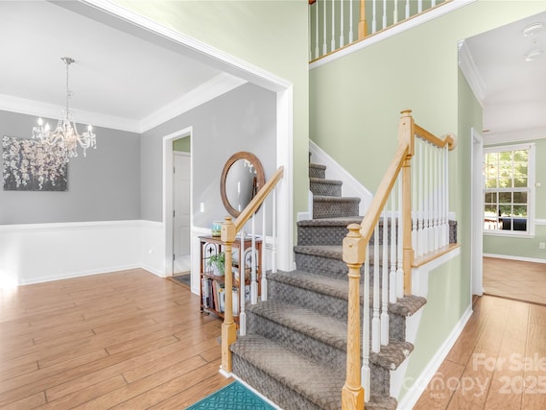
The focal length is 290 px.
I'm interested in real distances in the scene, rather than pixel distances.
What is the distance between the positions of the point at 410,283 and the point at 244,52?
1916mm

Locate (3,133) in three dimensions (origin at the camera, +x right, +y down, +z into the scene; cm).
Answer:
(-379, -100, 398)

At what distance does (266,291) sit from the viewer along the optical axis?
7.65 feet

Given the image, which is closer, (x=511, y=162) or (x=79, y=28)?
(x=79, y=28)

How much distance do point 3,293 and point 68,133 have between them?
7.81 ft

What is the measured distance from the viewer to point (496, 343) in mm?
2525

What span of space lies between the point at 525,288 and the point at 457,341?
2262 millimetres

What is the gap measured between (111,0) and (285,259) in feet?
6.55

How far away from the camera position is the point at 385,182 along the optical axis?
158 centimetres

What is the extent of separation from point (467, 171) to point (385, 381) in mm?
2444

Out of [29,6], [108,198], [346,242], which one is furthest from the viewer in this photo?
[108,198]

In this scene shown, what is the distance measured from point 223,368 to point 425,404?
1.32 metres

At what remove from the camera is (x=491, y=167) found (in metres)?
6.11

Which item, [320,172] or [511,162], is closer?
[320,172]

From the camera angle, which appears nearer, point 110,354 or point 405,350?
point 405,350

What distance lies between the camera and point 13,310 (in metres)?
3.20

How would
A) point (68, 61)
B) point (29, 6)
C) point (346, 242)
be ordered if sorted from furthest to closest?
point (68, 61), point (29, 6), point (346, 242)

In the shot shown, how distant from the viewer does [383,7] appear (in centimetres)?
302

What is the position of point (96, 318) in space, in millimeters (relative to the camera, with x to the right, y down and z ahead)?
(-1869, 1197, 3025)

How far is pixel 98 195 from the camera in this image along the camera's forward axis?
4819 millimetres

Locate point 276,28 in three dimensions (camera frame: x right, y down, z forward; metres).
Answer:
(0.03, -1.43, 2.36)

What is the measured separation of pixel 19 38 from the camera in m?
2.56

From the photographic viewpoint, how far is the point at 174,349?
2.41 meters
